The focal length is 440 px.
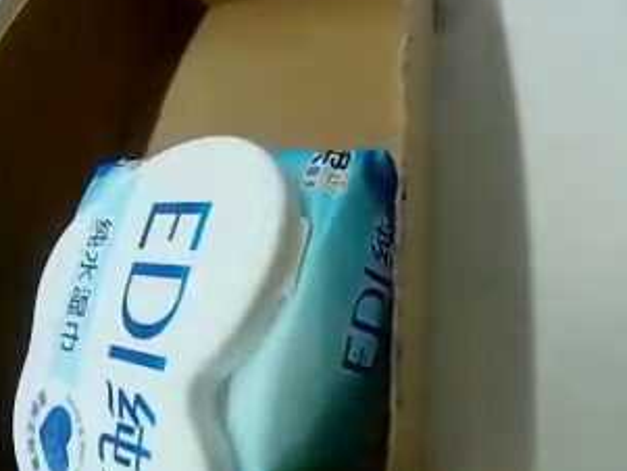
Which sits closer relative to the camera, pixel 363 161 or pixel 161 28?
pixel 363 161

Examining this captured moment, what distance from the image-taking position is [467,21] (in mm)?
174

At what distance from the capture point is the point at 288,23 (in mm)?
202

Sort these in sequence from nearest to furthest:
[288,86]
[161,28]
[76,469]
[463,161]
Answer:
[76,469] → [463,161] → [288,86] → [161,28]

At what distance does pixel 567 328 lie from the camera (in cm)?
11.3

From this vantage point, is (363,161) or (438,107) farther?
(438,107)

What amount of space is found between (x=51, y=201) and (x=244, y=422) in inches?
5.27

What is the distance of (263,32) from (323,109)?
0.070m

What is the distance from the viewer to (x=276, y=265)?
83mm

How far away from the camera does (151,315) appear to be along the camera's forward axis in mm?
85

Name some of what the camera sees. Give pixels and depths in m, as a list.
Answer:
- open brown cardboard box (278, 51): 0.195 m

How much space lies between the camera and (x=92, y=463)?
0.077 m

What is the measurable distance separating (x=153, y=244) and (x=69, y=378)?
0.037m

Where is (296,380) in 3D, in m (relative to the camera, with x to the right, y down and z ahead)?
(-0.004, 0.027, 0.081)

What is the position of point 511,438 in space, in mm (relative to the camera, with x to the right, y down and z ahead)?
(55, 57, 106)

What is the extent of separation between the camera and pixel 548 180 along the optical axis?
0.437 ft

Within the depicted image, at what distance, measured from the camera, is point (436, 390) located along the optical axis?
119mm
